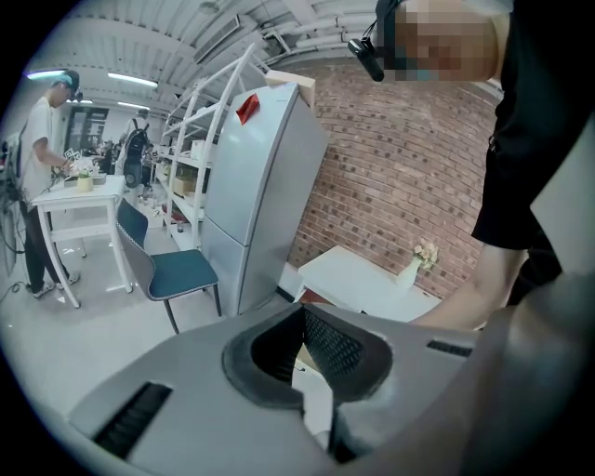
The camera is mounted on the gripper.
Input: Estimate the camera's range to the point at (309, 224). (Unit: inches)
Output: 45.9 in.
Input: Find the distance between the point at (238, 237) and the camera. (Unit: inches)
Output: Roughly 28.1 in.
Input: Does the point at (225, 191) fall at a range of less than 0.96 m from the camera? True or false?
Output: True
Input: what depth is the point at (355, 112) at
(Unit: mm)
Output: Looks like 842 mm.
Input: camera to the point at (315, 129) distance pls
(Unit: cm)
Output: The camera is 73.5 cm from the point at (315, 129).
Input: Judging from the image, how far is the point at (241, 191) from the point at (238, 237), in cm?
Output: Close to 24.3 cm.
